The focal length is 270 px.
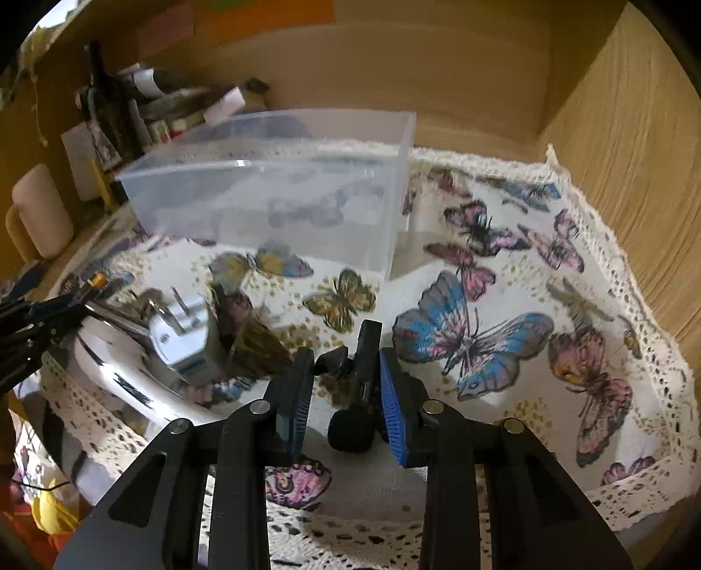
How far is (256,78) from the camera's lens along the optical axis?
288mm

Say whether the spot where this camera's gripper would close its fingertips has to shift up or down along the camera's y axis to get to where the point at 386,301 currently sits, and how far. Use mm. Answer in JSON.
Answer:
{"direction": "up", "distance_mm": 30}

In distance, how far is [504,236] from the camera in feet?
0.66

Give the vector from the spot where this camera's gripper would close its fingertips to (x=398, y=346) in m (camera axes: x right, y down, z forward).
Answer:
(0.028, -0.007, 0.012)

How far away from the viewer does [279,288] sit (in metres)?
0.17

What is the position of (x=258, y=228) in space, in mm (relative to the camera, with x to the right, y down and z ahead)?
(-59, -44, 180)

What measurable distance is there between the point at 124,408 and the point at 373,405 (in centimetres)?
14.5

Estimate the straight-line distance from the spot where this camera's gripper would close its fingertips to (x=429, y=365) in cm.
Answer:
4.4

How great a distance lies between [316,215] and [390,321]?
7.6cm

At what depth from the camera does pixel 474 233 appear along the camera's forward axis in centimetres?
20.6

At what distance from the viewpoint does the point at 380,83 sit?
11.92 inches

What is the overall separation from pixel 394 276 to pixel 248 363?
0.11 metres

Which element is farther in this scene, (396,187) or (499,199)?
(499,199)

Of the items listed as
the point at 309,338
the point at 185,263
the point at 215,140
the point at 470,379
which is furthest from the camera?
the point at 215,140

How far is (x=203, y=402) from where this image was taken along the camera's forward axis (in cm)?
11.9

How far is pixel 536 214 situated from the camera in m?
0.23

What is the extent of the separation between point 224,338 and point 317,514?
0.325ft

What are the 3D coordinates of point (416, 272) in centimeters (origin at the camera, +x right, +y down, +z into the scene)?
(4.9, -1.2, 17.6)

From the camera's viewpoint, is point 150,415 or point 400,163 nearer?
point 150,415

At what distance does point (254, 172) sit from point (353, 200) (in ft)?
0.20

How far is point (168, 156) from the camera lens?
0.23m

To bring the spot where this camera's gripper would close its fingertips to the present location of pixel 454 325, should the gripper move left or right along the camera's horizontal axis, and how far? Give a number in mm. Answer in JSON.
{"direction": "right", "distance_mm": 64}

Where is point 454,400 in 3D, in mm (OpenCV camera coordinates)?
(53, 52, 114)

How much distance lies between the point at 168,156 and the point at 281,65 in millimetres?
227

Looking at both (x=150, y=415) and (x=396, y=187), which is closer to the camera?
(x=150, y=415)

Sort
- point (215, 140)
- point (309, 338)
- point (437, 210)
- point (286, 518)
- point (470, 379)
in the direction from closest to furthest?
1. point (286, 518)
2. point (470, 379)
3. point (309, 338)
4. point (437, 210)
5. point (215, 140)

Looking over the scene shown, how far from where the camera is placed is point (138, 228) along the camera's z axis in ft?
0.78
